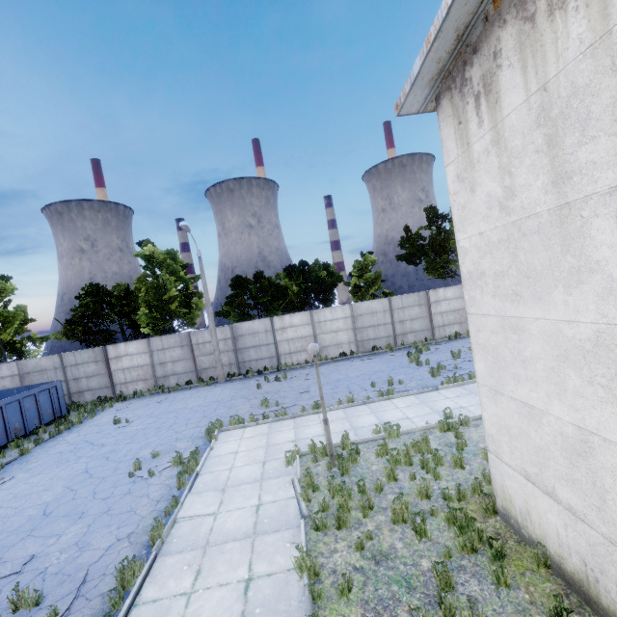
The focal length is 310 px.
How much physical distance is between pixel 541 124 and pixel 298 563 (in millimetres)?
7273

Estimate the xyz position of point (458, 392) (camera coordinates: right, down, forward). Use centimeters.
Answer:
(597, 336, 1228)

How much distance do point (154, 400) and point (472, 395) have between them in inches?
693

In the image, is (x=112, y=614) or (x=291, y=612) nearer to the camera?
(x=291, y=612)

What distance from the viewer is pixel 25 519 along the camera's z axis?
852 centimetres

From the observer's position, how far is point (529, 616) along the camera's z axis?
164 inches

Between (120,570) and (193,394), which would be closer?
(120,570)

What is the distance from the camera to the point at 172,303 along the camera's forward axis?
69.5 feet

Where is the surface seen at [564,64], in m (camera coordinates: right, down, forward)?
(2.71, -2.58, 3.26)

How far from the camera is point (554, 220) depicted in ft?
12.1

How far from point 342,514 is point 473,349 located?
419 cm

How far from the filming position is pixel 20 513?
29.1 ft

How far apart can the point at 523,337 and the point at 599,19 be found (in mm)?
3541

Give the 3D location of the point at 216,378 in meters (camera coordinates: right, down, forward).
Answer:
(-6.52, 4.95, 21.86)

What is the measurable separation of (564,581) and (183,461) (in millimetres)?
9290

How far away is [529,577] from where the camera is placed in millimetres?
4680

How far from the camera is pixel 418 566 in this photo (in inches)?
203

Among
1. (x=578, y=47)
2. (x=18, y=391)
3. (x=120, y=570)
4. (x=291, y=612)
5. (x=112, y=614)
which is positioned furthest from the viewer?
(x=18, y=391)

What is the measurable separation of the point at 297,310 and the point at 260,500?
1895cm

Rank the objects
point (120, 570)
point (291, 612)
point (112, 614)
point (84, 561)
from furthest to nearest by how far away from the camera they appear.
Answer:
point (84, 561) > point (120, 570) > point (112, 614) > point (291, 612)

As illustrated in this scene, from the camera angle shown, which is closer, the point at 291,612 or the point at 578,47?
the point at 578,47

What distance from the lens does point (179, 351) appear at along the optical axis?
21.8m

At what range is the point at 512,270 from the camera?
177 inches
